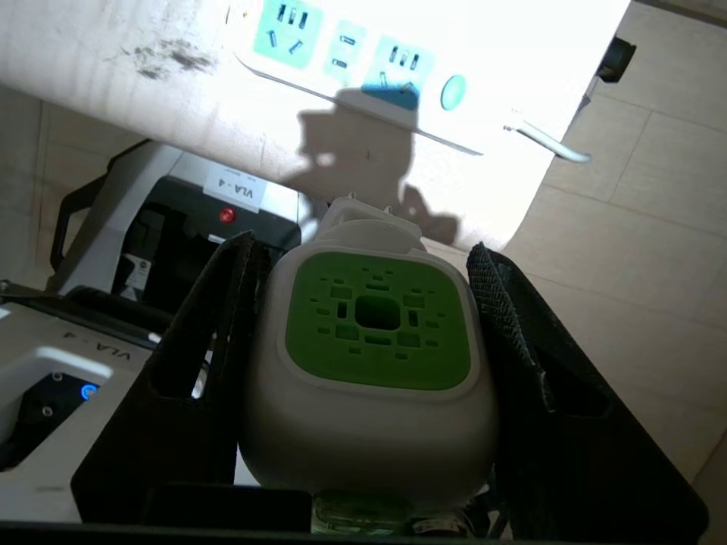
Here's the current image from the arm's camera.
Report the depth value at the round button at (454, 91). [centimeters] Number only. 31.3
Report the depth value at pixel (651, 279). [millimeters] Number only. 1209
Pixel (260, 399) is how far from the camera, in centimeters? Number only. 7.9
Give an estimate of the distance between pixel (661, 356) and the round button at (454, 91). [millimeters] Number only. 1198
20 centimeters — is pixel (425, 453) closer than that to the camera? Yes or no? yes
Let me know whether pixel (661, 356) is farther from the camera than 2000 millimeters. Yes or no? no
